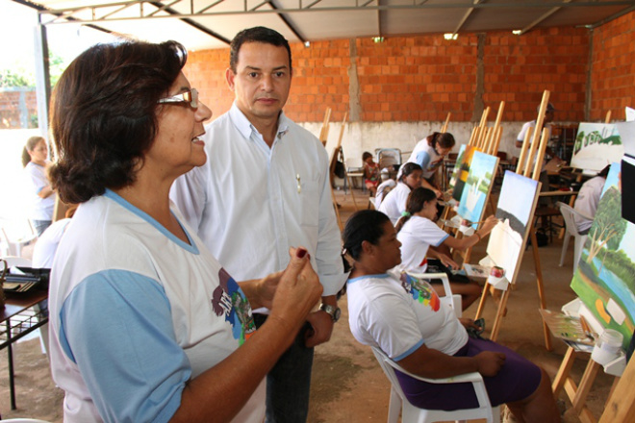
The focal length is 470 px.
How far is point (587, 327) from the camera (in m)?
2.039
